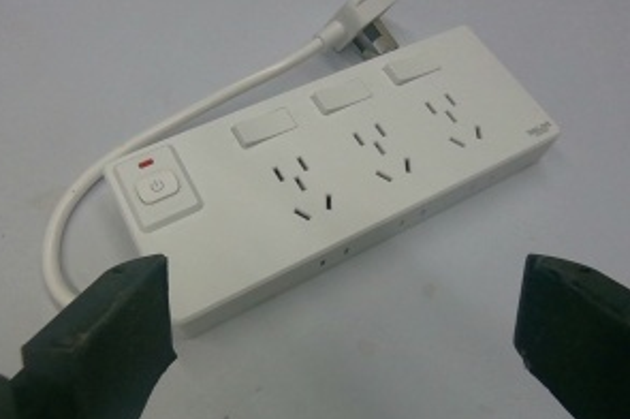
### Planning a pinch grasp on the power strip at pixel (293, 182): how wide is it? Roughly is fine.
9 cm

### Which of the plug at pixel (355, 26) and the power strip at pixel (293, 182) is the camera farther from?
the plug

